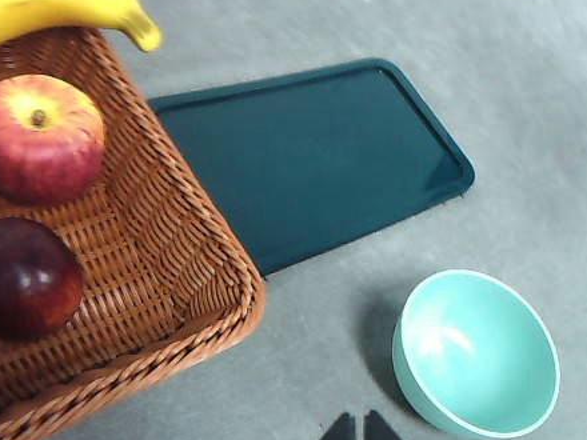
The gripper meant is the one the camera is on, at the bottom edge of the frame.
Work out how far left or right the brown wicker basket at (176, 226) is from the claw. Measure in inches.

Something like 4.5 in to the left.

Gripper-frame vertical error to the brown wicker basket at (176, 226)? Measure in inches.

For the arm to point straight at the brown wicker basket at (176, 226), its up/down shift in the tool frame is 1.0 in down.

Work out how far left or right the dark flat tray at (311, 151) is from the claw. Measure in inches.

Something like 1.7 in to the left.

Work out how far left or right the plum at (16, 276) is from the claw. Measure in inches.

Something like 6.6 in to the left.

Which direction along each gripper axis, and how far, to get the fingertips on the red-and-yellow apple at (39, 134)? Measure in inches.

It's 6.9 in to the left, 1.3 in up and 9.2 in forward.

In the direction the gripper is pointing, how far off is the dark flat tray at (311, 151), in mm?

Something like 408 mm.

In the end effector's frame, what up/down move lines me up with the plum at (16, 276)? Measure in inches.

The TCP, moving up or down in the end effector's frame to center on the plum at (16, 276), needs to go 1.1 in down.

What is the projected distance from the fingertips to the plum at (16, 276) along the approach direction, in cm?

About 17.4 cm, forward only.

